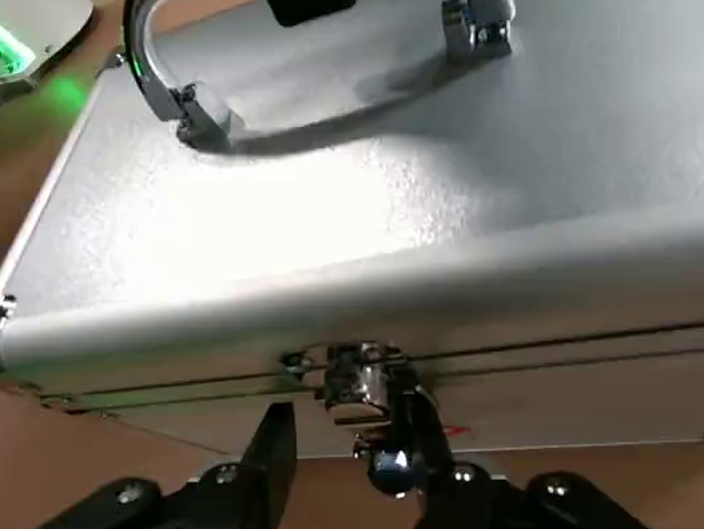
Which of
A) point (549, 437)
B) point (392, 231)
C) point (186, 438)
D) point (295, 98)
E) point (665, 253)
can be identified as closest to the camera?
point (665, 253)

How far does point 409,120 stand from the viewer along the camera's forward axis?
141 mm

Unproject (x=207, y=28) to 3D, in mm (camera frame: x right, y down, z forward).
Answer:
(-59, -97, 212)

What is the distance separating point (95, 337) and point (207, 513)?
7.6cm

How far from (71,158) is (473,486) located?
0.182m

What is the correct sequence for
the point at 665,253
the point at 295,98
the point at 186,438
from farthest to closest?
the point at 186,438, the point at 295,98, the point at 665,253

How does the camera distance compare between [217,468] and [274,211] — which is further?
[274,211]

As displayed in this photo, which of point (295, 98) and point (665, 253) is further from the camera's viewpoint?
point (295, 98)

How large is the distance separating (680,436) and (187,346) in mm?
182

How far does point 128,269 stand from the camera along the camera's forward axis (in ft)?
0.511

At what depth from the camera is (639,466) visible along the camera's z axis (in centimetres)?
20.8

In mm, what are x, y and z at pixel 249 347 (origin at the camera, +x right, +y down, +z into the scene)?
(-26, 22, 137)

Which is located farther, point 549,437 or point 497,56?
point 549,437

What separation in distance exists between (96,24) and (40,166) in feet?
0.852

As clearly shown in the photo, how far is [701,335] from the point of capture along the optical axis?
111 mm

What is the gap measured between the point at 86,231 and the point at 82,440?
0.732 ft

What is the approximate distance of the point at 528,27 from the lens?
138mm

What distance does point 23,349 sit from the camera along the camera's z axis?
0.159m

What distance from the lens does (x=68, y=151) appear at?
203mm

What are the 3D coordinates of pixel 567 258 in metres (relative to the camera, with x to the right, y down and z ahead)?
(0.045, -0.001, 0.105)

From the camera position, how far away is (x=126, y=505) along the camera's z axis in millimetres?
103

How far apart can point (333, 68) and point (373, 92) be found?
2.2 cm

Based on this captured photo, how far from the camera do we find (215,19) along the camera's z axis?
21.4 cm
